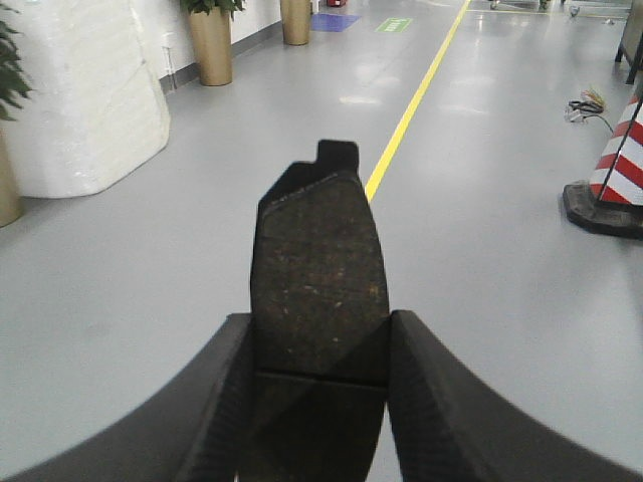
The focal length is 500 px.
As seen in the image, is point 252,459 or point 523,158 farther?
point 523,158

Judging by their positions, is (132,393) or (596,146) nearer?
(132,393)

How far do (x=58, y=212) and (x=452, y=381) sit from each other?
2345mm

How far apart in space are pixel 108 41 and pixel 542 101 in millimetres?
2574

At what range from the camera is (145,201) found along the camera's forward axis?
2197mm

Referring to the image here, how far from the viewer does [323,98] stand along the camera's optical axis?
3.304 m

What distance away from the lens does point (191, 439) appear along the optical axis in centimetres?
7.5

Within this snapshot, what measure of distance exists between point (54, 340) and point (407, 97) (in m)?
2.565

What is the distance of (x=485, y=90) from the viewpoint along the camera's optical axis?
11.198ft

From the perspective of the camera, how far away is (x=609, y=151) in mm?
1980

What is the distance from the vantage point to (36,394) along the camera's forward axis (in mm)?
1336

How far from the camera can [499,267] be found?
1.787 m

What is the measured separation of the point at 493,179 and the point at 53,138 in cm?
194.3

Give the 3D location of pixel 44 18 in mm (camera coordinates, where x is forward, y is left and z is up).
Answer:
(1823, 1011, 760)

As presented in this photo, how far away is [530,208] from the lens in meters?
2.126

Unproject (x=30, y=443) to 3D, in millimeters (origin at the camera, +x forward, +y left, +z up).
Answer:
(1215, 708, -530)

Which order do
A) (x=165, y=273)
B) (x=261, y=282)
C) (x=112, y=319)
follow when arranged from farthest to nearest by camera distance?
1. (x=165, y=273)
2. (x=112, y=319)
3. (x=261, y=282)

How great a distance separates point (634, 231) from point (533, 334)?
75.2cm

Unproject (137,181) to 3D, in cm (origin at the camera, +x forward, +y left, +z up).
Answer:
(236.7, 87.6, 21.3)

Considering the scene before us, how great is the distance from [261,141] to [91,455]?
271.2 centimetres

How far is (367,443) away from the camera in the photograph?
0.421 feet

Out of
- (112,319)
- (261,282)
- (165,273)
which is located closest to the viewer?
(261,282)

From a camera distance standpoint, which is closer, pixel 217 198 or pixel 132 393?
pixel 132 393
